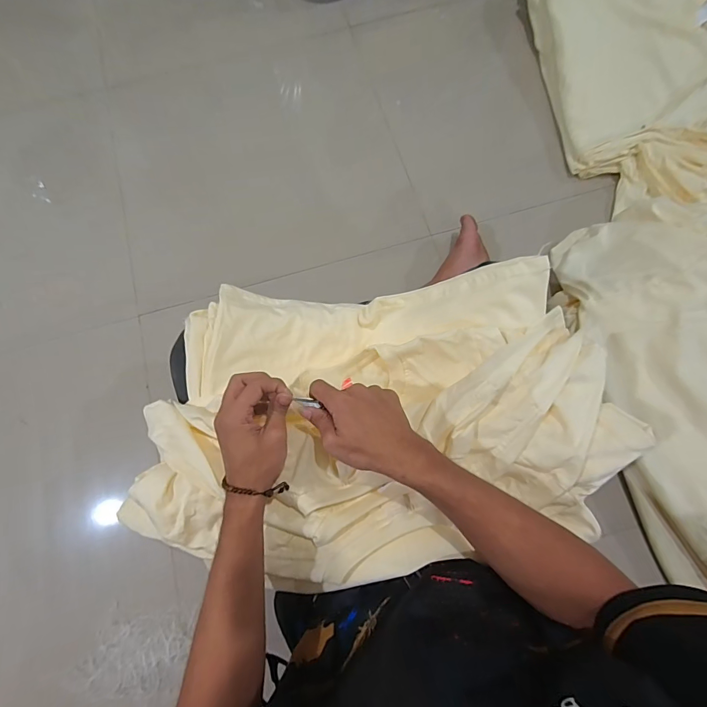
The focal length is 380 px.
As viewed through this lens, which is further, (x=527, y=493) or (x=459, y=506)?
(x=527, y=493)

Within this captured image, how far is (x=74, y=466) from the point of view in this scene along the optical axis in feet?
2.148

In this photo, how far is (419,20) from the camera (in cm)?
87.2

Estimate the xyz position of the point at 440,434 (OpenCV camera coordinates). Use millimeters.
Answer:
(108, 101, 466)

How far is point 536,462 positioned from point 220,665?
0.383 m

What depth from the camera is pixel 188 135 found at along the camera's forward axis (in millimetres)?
850

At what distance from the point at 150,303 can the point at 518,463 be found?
0.691 metres

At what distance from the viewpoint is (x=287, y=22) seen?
3.022 feet

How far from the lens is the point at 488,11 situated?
0.898 meters

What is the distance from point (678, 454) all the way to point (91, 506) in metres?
0.958

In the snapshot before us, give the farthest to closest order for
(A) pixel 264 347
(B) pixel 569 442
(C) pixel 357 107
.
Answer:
1. (C) pixel 357 107
2. (A) pixel 264 347
3. (B) pixel 569 442

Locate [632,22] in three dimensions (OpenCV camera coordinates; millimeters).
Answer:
(578, -685, 787)

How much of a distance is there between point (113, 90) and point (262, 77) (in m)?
0.338

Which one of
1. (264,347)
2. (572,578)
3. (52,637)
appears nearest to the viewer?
(572,578)

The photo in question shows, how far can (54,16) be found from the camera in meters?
0.899

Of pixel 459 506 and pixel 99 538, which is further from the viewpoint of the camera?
pixel 99 538

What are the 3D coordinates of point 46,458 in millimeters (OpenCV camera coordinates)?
(-538, 183, 652)

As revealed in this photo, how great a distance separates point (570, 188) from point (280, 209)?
1.930 ft

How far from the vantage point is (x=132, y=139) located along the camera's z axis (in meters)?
0.822

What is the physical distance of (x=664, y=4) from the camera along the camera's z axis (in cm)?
78.8

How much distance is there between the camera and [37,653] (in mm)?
583

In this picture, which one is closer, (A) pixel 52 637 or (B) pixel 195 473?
(B) pixel 195 473

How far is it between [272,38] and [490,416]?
1.028m
